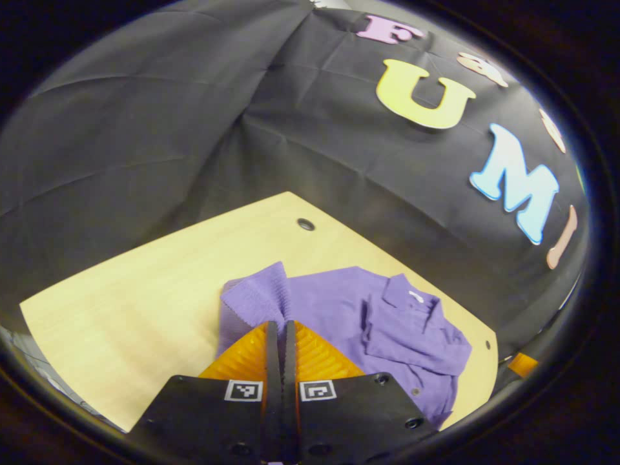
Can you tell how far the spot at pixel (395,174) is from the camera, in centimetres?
~62.7 centimetres

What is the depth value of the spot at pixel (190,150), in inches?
~28.4 inches

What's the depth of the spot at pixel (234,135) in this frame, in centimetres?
~85.8 centimetres

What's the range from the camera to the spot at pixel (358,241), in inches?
~25.8 inches

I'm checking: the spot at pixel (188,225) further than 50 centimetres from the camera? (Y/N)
Y

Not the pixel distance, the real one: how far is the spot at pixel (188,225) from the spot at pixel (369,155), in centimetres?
~97.3 centimetres

